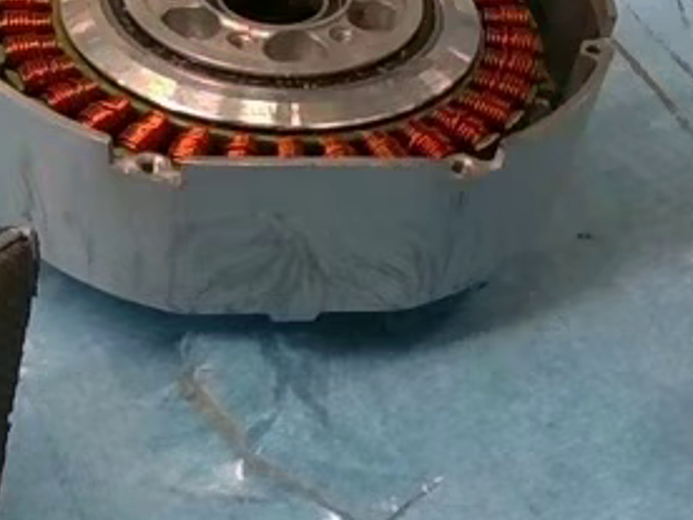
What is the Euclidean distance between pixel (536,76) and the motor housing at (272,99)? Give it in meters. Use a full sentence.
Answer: The 3D distance between pixel (536,76) and the motor housing at (272,99) comes to 0.038 m.
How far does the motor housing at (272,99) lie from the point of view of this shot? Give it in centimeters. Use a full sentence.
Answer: Measured from the camera, the motor housing at (272,99) is 12.3 cm away.
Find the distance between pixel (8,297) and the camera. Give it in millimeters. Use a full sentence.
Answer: Pixel (8,297) lies at roughly 95 mm from the camera.
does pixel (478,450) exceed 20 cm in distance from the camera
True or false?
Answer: False
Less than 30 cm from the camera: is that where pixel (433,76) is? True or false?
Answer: True
